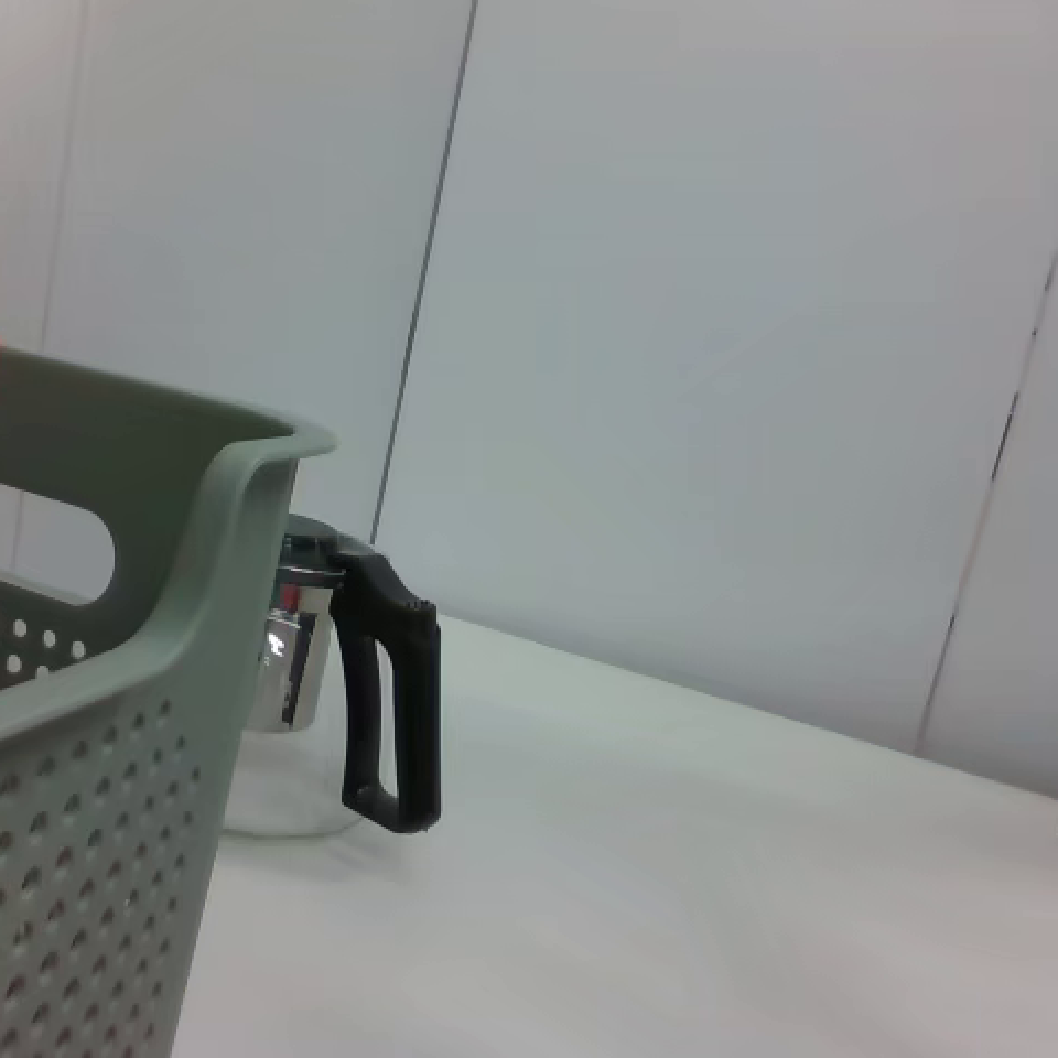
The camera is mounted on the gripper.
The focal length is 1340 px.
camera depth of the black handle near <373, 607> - 0.515 m.
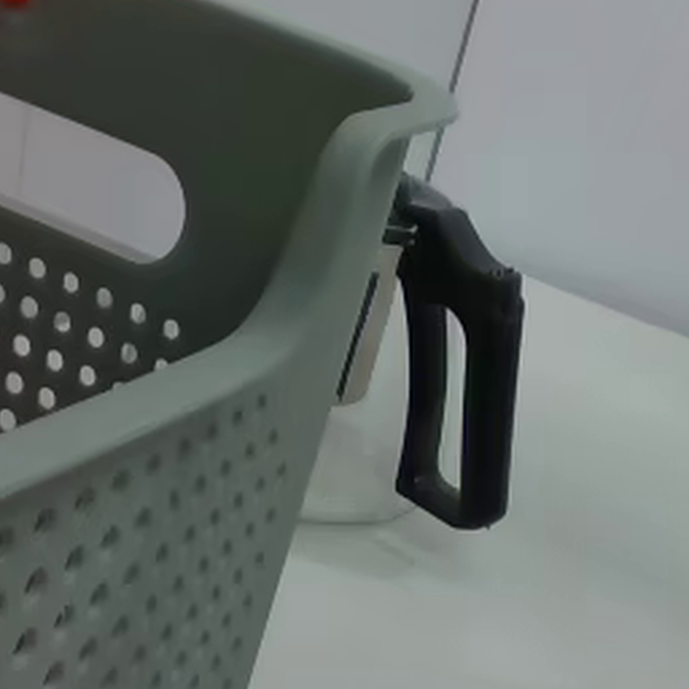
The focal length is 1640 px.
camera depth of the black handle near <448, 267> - 0.542 m.
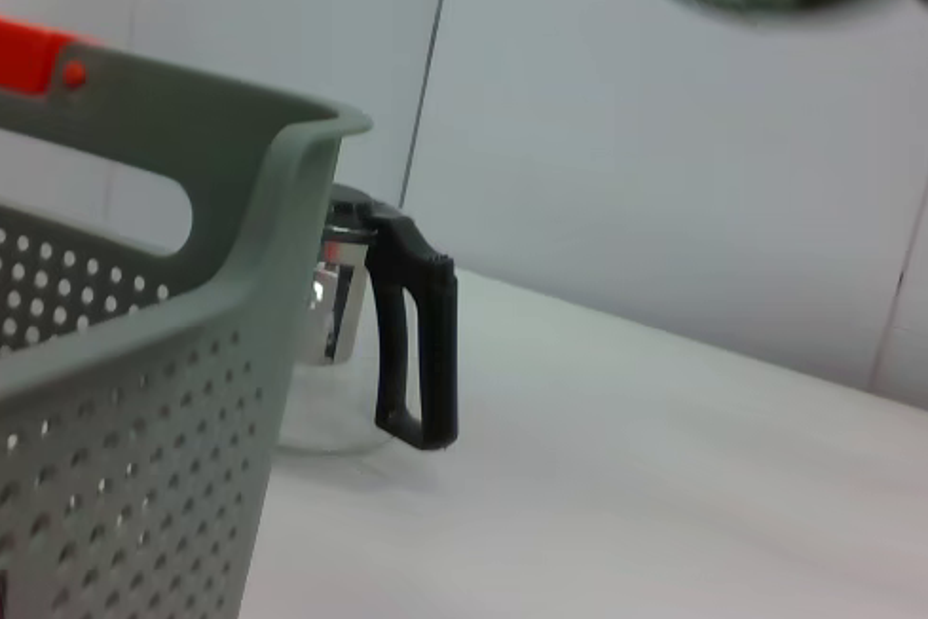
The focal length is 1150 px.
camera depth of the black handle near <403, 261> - 0.532 m.
